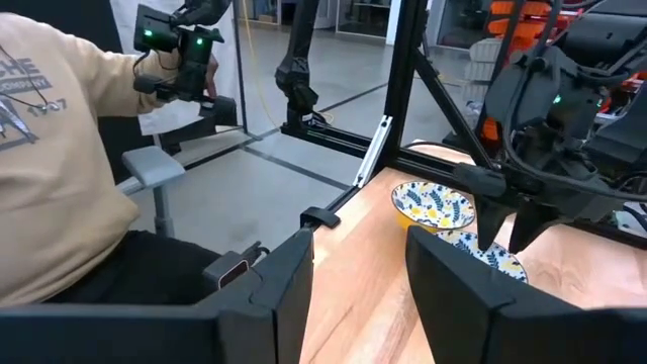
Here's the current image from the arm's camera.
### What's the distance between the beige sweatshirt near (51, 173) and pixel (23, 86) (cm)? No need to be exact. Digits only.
14

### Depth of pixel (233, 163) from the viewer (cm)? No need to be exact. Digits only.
255

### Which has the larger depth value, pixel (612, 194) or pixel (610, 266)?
pixel (610, 266)

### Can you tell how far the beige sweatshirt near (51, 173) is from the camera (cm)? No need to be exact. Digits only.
52

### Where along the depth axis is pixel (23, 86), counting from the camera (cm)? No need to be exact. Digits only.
51

